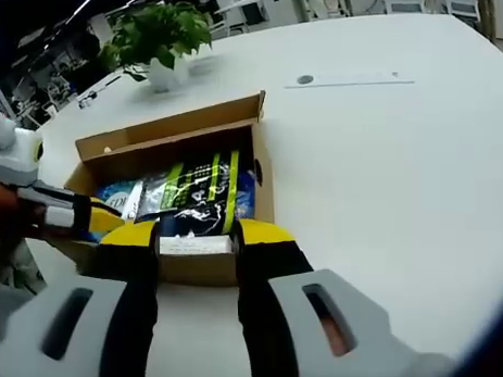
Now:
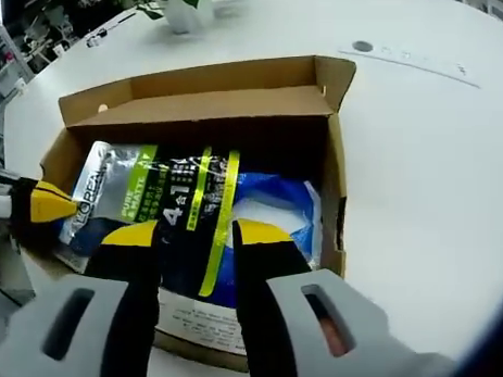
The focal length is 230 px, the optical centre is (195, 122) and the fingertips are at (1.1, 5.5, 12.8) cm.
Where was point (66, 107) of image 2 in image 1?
[82, 146]
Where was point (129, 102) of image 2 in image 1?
[126, 146]
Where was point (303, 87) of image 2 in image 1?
[250, 119]
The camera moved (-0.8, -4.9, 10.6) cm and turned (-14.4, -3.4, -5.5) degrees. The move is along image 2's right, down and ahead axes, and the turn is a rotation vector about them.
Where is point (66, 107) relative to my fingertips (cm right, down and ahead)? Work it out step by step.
Same point in image 1: (82, 146)
Lens distortion: large, but it mostly cancels out here
Corrected for the turn = (82, 146) rotated by (14.4, 3.4, 5.5) degrees = (98, 78)
Disparity in x = 98 - 66 = 32 px
Pixels from centre = 98 - 195 = -97 px
Depth = (focal length · move right - pixels from centre · move ahead) / disparity = (230 · (-0.8) - (-97) · 10.6) / 32 = (-184 - (-1028.2)) / 32 = 844.2 / 32 = 26.4 cm
Right of the camera ≈ -16.7 cm
Down from the camera ≈ -2.0 cm
From the fingertips = (right, down, depth) - fingertips = (-16.7, -2.0, 26.4) - (1.1, 5.5, 12.8) = (-17.8, -7.5, 13.6) cm
If I closed now, would that point be between the fingertips? no
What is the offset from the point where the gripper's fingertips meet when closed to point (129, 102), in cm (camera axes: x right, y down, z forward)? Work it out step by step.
Same point in image 1: (126, 146)
Lens distortion: small
Corrected for the turn = (126, 146) rotated by (14.4, 3.4, 5.5) degrees = (141, 82)
Disparity in y = 82 - 102 = -20 px
Pixels from centre = 82 - 122 = -40 px
Depth = (focal length · move down - pixels from centre · move ahead) / disparity = (230 · (-4.9) - (-40) · 10.6) / (-20) = (-1127 - (-424)) / (-20) = -703 / (-20) = 35.1 cm
Right of the camera ≈ -10.3 cm
Down from the camera ≈ -3.1 cm
From the fingertips = (right, down, depth) - fingertips = (-10.3, -3.1, 35.1) - (1.1, 5.5, 12.8) = (-11.4, -8.6, 22.3) cm
If I closed now, would that point be between the fingertips? no
